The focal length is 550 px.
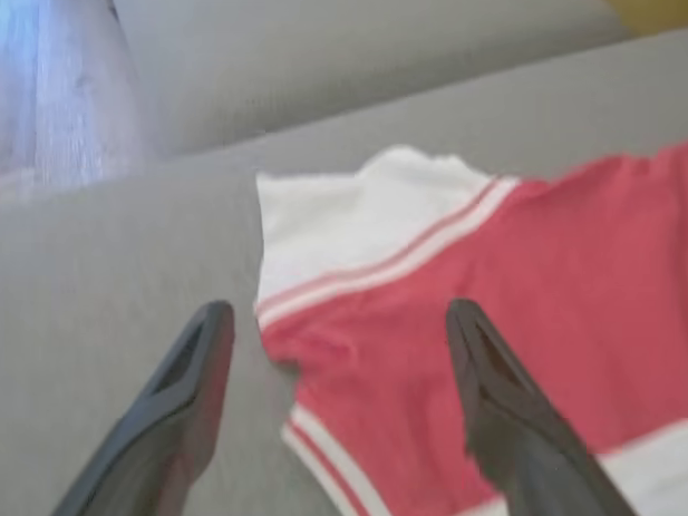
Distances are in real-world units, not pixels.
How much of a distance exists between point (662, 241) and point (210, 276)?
0.708ft

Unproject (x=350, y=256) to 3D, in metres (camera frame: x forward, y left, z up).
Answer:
(0.263, -0.003, 0.001)

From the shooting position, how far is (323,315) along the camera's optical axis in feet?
0.751

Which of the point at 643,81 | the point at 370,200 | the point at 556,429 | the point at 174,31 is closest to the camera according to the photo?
the point at 556,429

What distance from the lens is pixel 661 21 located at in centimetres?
68.1

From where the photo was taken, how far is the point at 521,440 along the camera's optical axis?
7.5cm

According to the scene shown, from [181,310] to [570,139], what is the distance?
0.256 meters

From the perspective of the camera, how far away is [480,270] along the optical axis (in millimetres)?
248

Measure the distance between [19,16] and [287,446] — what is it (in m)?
2.182

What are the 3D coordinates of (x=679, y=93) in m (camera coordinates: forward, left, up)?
(0.391, -0.241, 0.119)

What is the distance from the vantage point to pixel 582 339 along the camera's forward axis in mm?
219

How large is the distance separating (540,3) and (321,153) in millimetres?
443

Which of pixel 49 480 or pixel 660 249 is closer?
pixel 49 480

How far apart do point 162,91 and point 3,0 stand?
6.262 ft

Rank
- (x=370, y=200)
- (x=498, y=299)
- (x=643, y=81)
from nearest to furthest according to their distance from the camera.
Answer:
(x=498, y=299) → (x=370, y=200) → (x=643, y=81)

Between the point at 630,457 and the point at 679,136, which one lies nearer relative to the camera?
the point at 630,457

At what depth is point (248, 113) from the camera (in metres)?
0.535

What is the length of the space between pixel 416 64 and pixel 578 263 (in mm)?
385

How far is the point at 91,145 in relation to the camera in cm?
116.1

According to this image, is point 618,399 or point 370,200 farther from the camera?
point 370,200

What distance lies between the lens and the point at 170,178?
0.349 meters

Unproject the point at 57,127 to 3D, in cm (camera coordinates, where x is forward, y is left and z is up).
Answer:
(123.1, 65.4, 29.9)

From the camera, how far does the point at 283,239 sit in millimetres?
284
